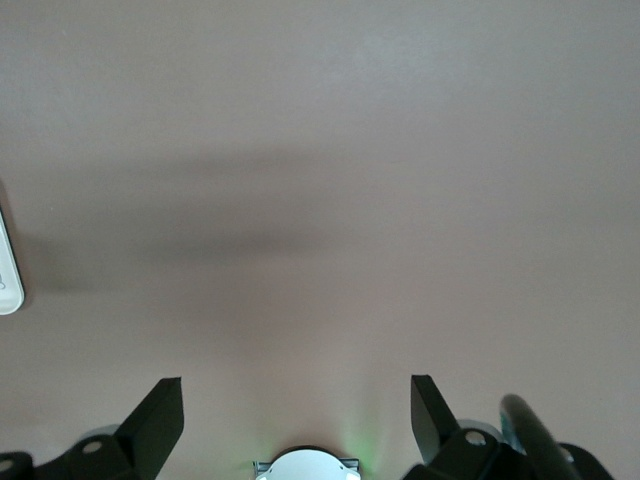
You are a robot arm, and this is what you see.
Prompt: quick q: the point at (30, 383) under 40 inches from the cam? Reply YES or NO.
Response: YES.

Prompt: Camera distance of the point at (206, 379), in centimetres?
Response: Approx. 62.9 centimetres.

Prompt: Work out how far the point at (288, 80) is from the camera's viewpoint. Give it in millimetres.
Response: Approx. 476 millimetres.

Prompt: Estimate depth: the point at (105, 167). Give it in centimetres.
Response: Approx. 51.2 centimetres.

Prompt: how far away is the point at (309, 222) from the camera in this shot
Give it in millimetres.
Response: Approx. 539 millimetres.

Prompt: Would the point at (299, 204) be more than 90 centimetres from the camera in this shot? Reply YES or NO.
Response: NO.

